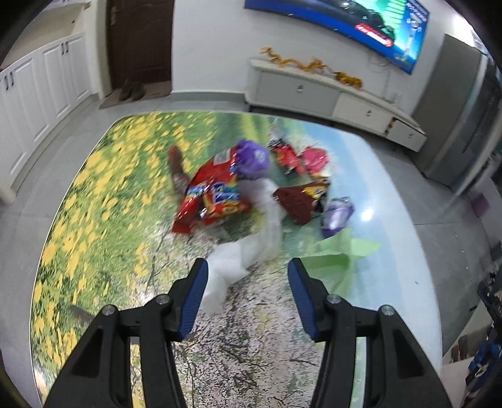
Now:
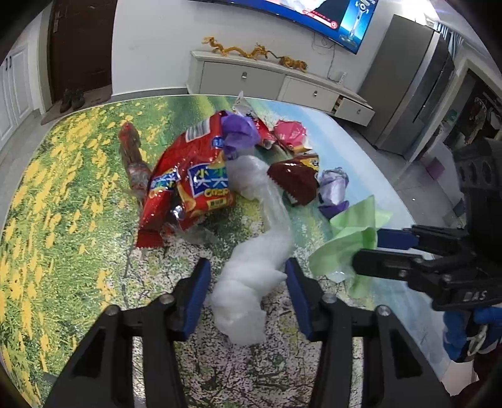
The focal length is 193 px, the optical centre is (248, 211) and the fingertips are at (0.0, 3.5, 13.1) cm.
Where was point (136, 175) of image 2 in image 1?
[178, 182]
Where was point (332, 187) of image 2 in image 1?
[333, 214]
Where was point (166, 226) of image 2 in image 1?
[195, 221]
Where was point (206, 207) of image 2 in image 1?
[222, 212]
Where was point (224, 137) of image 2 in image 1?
[240, 164]
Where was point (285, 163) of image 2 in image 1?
[290, 189]
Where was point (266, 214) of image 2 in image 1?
[265, 226]
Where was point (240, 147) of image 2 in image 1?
[250, 173]
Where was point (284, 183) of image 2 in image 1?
[287, 205]
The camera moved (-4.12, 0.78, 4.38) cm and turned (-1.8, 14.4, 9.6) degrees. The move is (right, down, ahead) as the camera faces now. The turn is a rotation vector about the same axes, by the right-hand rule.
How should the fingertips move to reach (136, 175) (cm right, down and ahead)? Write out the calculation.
Match in image 1: (178, 182)
Lens distortion: too large to triangulate
Estimated depth ≈ 13.2 cm
Right of the camera ≈ -8.8 cm
Down from the camera ≈ -2.8 cm
Offset = (right, down, depth) − fingertips = (-8.8, -2.8, 13.2) − (0.0, 3.5, 13.1) = (-8.8, -6.3, 0.1) cm
Between the fingers? no
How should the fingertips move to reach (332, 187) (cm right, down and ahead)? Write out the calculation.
Match in image 1: (333, 214)
Lens distortion: small
Without the rotation = (333, 214) rotated by (1.8, -14.4, -9.6) degrees = (279, 199)
Disparity in x = 279 − 332 = -53 px
Pixels from centre = 279 − 248 = 31 px
Depth = (focal length × move right − pixels from centre × move ahead) ÷ disparity = (193 × (-4.12) − 31 × 4.38) ÷ (-53) = (-795.16 − 135.78) ÷ (-53) = -930.94 ÷ (-53) = 17.6 cm
Right of the camera ≈ 8.3 cm
Down from the camera ≈ -2.3 cm
Offset = (right, down, depth) − fingertips = (8.3, -2.3, 17.6) − (0.0, 3.5, 13.1) = (8.3, -5.8, 4.5) cm
Between the fingers? no
